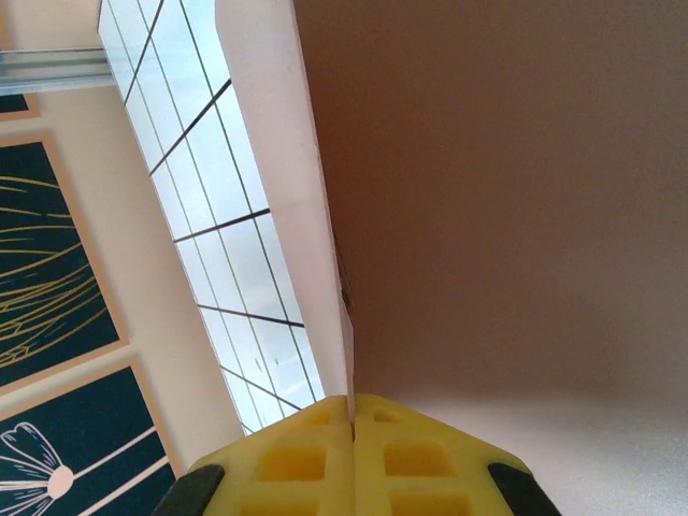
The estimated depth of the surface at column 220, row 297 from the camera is 52.1 cm.
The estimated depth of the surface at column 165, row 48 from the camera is 40.0 cm.
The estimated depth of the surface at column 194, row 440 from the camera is 68.4 cm.
